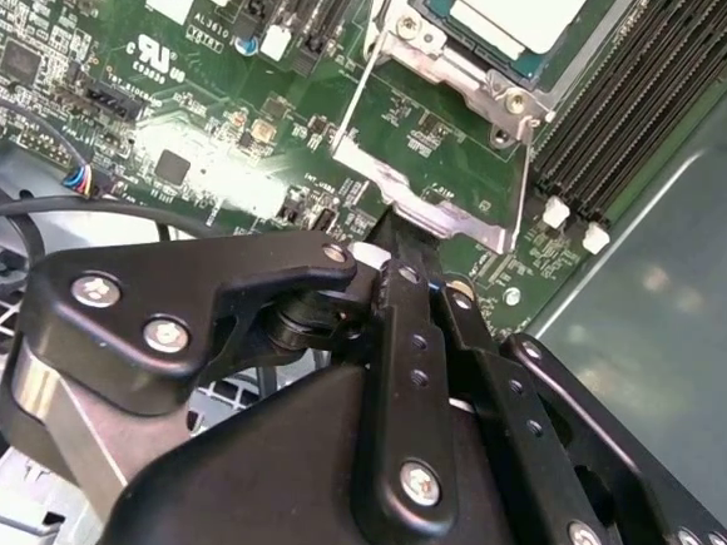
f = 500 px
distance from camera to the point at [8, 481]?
15.3 cm

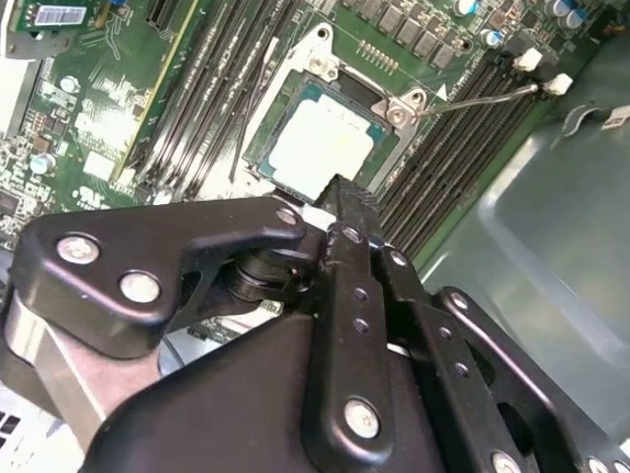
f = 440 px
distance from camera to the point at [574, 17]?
19.9 cm

